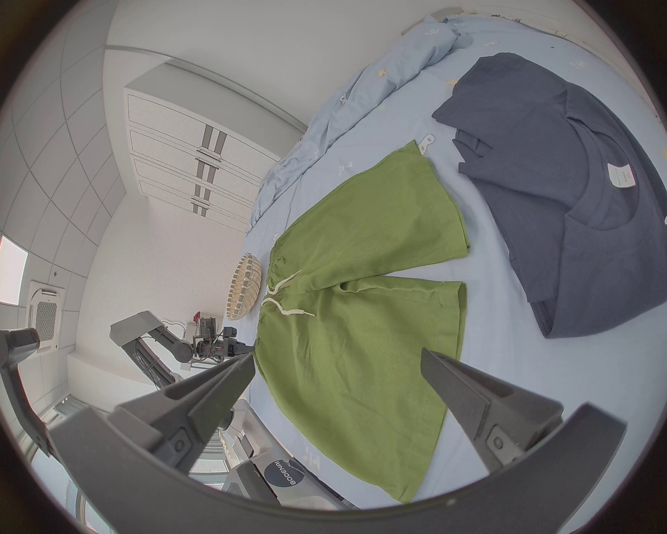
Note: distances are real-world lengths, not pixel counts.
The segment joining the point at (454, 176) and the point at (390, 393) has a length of 286 millimeters.
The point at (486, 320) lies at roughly 133 millimeters from the camera.
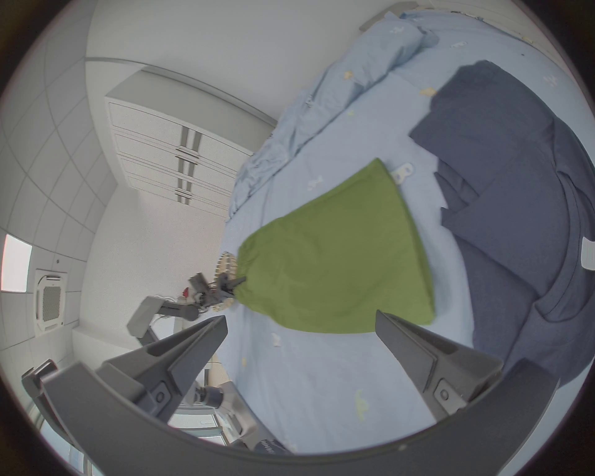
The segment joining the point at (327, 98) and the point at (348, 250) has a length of 497 millimeters.
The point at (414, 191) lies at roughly 195 millimeters from the camera.
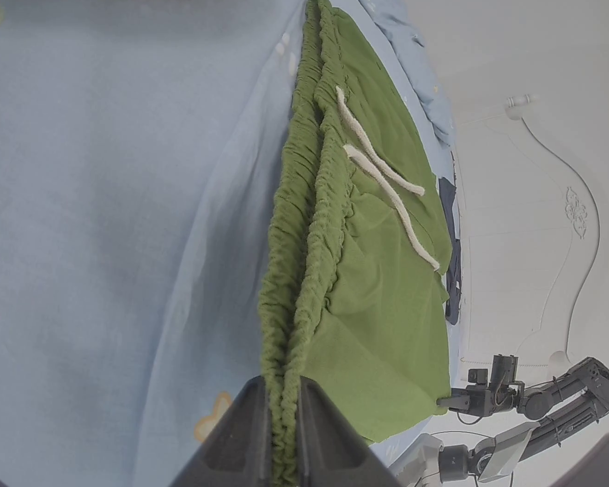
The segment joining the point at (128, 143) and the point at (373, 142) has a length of 188 millimeters.
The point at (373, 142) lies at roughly 202 millimeters from the camera.
